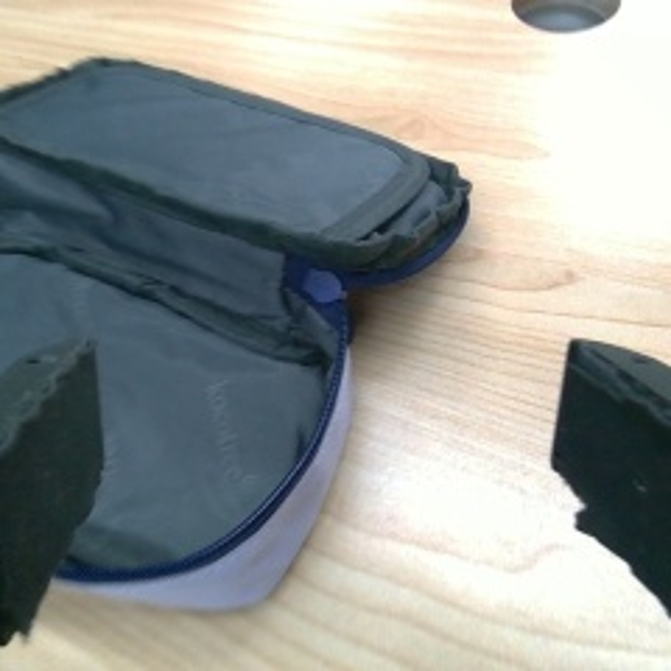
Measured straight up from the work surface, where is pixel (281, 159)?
around 0.032 m
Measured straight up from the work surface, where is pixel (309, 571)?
around 0.000 m
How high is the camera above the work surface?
around 0.195 m
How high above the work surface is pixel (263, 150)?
around 0.032 m
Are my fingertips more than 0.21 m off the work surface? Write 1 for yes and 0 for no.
0
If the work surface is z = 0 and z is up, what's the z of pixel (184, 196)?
around 0.053 m
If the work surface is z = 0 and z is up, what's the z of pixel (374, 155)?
around 0.025 m
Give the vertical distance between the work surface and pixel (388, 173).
around 0.028 m
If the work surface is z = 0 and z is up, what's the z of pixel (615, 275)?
around 0.000 m
